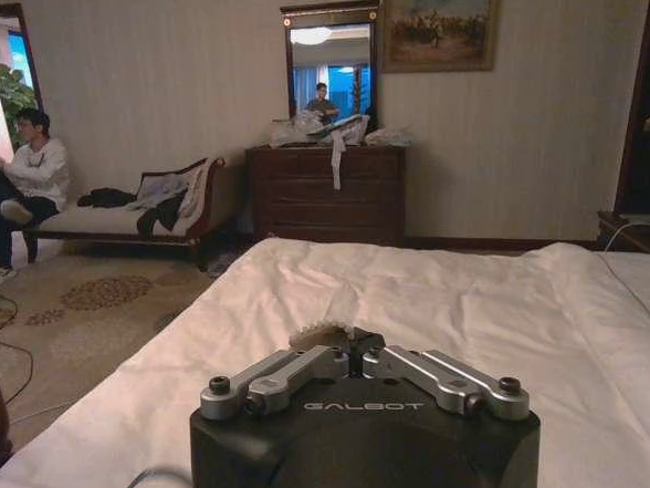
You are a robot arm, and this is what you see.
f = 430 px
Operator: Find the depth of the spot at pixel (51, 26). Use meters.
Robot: It's 3.78 m away.
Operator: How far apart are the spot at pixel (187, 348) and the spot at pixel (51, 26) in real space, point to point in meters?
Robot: About 4.08 m apart.
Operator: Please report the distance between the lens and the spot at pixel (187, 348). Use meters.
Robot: 1.03 m.
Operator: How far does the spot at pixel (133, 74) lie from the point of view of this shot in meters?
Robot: Close to 3.76 m.
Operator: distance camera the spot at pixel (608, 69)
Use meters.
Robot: 3.05 m, roughly.
